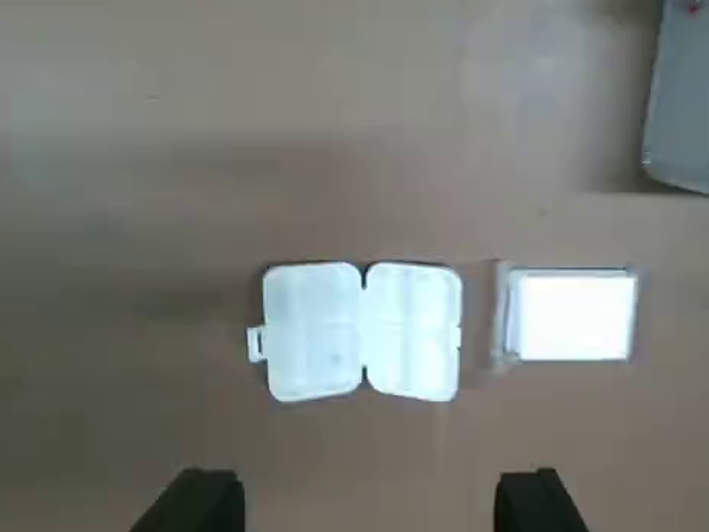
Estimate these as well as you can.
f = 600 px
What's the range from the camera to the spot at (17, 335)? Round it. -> Approx. 51 centimeters.
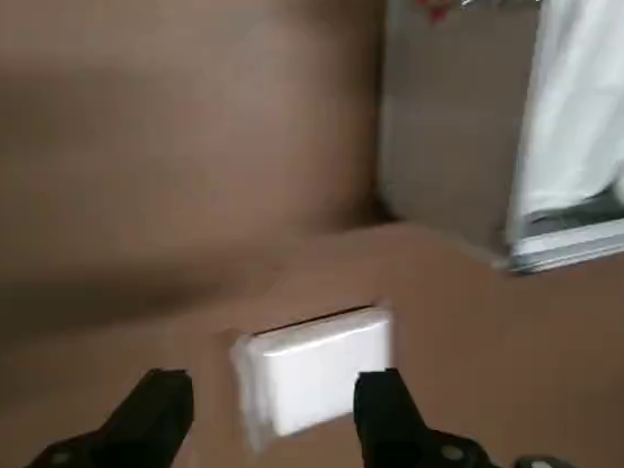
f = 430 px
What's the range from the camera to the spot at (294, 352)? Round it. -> Approx. 28 centimeters.
